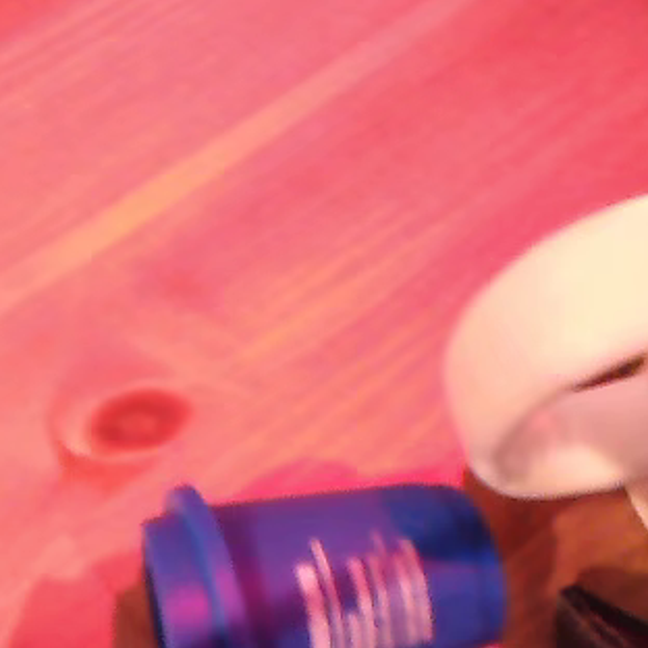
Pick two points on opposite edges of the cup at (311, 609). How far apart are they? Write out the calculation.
Physical size ≈ 4.5 cm
Edge pixels: (158, 638), (501, 574)
Size in pixels = √((501 - 158)² + (638 - 574)²) = 349 px
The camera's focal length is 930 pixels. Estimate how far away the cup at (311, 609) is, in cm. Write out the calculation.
Depth = focal length · physical size / size in pixels = 930 · 4.5 / 349 = 12.0 cm
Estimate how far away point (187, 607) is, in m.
0.11
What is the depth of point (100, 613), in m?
0.14
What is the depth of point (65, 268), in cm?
16.8
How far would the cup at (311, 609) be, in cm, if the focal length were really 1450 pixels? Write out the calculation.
Depth = focal length · physical size / size in pixels = 1450 · 4.5 / 349 = 18.7 cm
